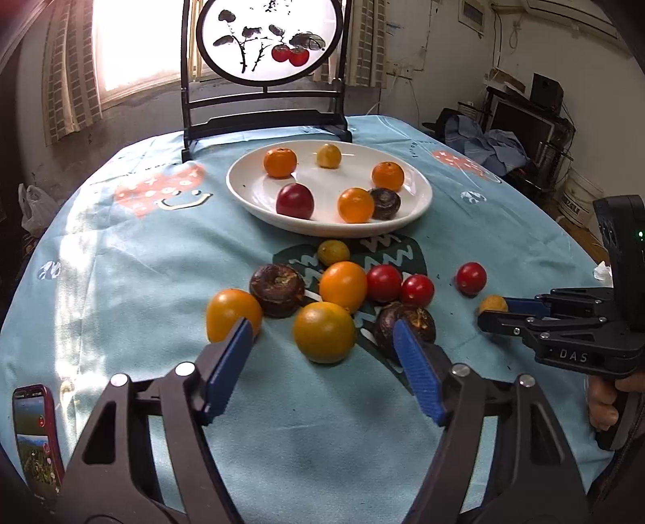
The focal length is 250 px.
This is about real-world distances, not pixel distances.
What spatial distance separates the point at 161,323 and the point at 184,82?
46.9 centimetres

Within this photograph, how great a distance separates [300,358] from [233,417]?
0.198 feet

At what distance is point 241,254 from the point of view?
0.22 m

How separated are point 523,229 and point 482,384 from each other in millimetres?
338

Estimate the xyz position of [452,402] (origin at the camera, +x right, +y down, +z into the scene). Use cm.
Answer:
(4.1, 4.6, 6.0)

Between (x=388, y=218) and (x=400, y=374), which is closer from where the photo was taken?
(x=400, y=374)

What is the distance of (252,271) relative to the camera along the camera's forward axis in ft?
0.68

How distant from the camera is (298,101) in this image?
100.8 centimetres

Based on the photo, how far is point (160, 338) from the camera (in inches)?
5.86

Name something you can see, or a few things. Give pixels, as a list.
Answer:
- dark fruit (407,322)

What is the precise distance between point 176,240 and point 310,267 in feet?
0.47

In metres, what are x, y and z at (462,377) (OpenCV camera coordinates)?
(0.047, 0.041, 0.066)

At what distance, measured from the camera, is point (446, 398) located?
0.06 meters

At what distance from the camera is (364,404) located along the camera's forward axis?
13.2 cm

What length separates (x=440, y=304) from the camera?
0.642ft

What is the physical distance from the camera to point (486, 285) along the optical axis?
0.21m

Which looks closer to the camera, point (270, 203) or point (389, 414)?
point (389, 414)

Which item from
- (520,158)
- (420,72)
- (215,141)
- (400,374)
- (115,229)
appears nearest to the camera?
(400,374)
